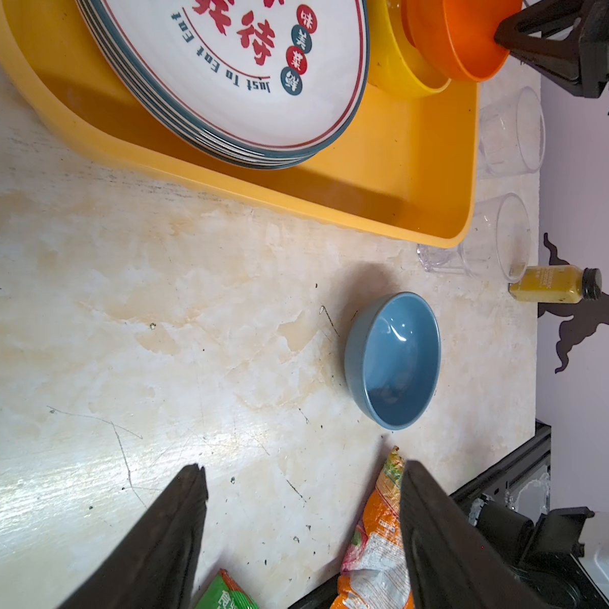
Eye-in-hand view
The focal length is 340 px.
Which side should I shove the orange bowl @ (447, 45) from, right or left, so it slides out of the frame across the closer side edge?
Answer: left
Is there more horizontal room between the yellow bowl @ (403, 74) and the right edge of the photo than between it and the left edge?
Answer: no
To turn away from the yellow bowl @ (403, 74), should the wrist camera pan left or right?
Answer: left
